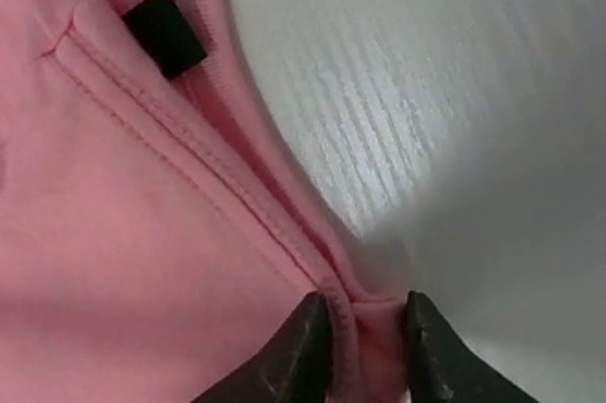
[request] Would cropping away the left half of the photo leave the small black tag near (159, 24) in it?
[reply] no
[request] Would turning the camera right reduce the error in centring the small black tag near (159, 24)?
[reply] no
